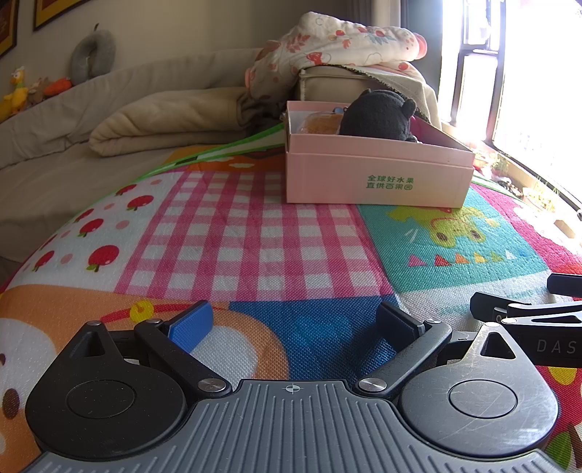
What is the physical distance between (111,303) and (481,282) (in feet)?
0.90

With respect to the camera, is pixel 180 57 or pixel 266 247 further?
pixel 180 57

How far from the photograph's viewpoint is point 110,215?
237 millimetres

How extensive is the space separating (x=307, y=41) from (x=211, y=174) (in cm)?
36.8

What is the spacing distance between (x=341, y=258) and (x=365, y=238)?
0.04m

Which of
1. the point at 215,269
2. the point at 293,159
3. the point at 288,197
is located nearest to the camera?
the point at 215,269

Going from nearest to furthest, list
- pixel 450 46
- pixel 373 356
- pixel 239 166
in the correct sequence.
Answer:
pixel 373 356 < pixel 239 166 < pixel 450 46

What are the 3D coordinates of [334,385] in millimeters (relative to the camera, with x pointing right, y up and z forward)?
(11, -37, 62)

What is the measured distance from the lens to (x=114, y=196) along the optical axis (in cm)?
27.9

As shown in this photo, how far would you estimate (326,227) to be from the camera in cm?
23.1

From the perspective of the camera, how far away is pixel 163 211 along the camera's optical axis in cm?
24.0

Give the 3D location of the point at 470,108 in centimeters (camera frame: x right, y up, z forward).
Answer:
(201.7, 147.7, 230.5)

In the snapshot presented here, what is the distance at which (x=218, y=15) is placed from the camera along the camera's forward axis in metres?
0.88

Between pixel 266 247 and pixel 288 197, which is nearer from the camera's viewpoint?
pixel 266 247

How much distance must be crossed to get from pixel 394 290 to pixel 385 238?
0.192 feet

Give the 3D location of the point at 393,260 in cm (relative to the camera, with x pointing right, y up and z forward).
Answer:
(7.7, -1.5, 19.7)

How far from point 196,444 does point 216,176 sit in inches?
11.76

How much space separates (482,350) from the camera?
0.234 feet

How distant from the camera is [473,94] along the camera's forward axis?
2180 millimetres

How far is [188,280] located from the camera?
176 mm

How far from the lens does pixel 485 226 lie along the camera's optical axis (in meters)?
0.24

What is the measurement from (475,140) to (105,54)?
3.08 m

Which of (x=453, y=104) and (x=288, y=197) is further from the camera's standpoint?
(x=453, y=104)
